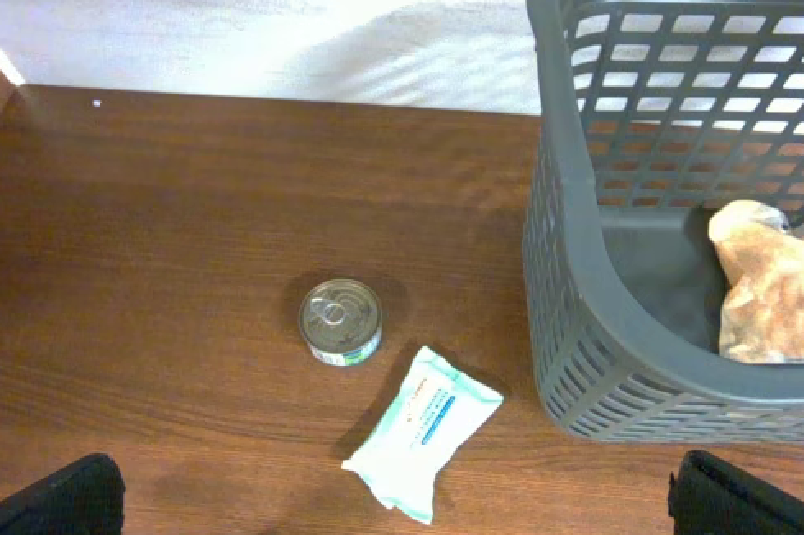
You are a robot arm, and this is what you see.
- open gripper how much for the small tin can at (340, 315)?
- about 2.9 inches
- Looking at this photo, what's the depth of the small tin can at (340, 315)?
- about 19.0 inches
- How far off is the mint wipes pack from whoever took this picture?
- about 17.7 inches
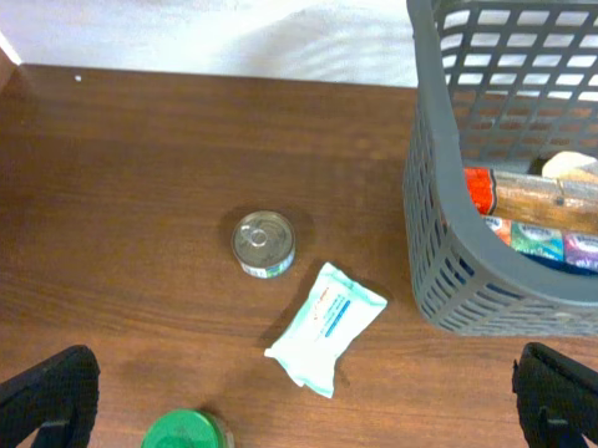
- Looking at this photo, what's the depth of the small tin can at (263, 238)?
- about 19.0 inches
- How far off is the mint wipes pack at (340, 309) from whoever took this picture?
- about 17.7 inches
